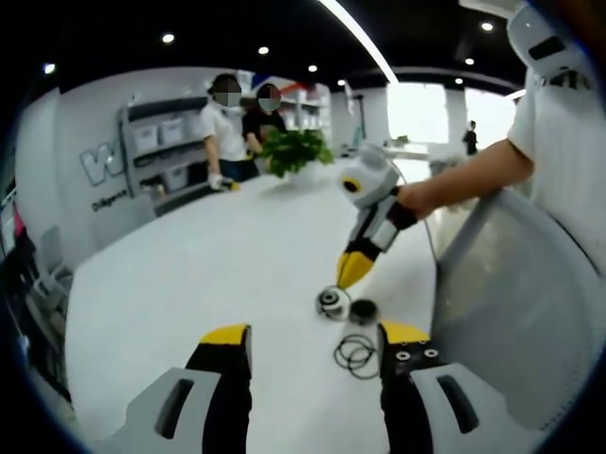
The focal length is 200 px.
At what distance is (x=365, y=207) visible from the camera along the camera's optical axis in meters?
0.293

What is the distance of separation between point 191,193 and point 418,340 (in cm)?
287.8

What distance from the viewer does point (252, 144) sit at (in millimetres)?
1413

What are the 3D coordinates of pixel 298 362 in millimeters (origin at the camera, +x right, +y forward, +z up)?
(-13, 211, -160)

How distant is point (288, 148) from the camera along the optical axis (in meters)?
0.826

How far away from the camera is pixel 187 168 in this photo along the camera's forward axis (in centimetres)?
201.6

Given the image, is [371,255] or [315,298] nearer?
[371,255]

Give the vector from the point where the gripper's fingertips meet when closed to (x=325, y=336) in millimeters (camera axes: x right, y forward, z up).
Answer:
(18, 130, -80)

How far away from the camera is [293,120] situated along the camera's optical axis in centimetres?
338.9

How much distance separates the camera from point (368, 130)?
4.497m

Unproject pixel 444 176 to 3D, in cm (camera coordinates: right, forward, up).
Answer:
(21.0, 25.4, 8.8)

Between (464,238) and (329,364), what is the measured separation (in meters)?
0.317

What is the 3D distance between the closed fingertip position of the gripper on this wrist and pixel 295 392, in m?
0.135

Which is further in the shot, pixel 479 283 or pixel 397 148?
pixel 397 148

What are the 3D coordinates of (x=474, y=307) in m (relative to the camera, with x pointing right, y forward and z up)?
(0.229, 0.194, -0.103)

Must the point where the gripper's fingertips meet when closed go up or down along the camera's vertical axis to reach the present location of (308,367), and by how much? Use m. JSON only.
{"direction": "down", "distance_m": 0.103}

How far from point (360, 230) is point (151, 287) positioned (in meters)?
0.469

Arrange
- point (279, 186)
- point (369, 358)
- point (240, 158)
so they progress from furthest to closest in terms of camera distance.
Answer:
point (240, 158) > point (279, 186) > point (369, 358)

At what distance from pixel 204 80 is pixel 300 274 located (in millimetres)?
2532

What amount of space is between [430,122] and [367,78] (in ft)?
6.361

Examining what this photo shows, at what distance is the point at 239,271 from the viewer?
0.397 meters

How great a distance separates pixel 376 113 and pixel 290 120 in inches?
94.69

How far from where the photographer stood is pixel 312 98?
373.6cm

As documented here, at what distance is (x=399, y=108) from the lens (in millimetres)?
3901

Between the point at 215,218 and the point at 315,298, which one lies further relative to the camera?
the point at 215,218

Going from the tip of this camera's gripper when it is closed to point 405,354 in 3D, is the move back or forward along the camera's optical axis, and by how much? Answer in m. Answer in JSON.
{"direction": "back", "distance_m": 0.046}

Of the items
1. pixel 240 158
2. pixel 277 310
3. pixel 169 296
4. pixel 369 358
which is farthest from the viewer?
pixel 240 158
